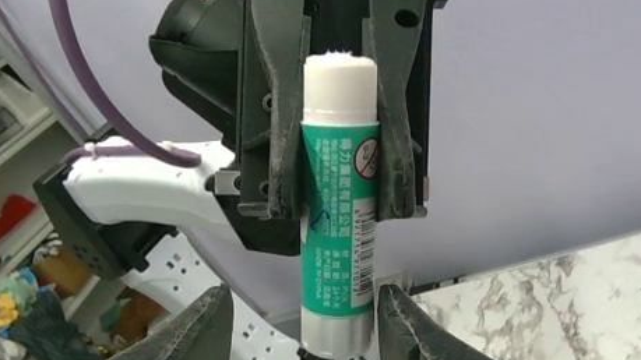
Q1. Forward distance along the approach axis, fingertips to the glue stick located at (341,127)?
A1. 13 millimeters

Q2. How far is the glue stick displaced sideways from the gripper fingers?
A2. 9 millimeters right

